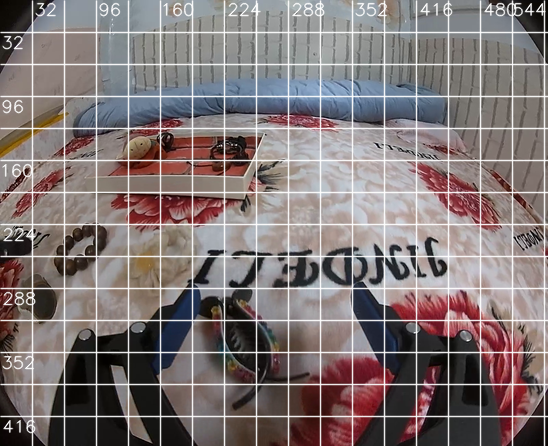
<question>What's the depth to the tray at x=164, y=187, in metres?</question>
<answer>approx. 0.276 m</answer>
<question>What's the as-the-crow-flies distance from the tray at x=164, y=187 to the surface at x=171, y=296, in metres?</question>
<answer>approx. 0.180 m</answer>
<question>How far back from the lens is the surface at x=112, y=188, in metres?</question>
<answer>approx. 0.282 m</answer>
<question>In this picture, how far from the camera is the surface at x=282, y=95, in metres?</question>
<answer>approx. 0.748 m</answer>
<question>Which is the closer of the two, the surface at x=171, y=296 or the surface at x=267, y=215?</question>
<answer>the surface at x=171, y=296</answer>
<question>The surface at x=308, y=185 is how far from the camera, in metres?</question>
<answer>approx. 0.319 m</answer>
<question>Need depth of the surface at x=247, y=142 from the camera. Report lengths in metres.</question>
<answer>approx. 0.458 m</answer>
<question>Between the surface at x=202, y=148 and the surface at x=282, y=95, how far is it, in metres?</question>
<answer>approx. 0.509 m</answer>
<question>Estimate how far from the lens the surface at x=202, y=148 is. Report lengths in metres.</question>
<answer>approx. 0.443 m</answer>
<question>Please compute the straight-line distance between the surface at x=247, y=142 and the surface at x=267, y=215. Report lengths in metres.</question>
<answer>approx. 0.270 m</answer>
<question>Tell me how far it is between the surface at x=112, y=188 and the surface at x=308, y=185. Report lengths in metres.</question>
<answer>approx. 0.335 m</answer>
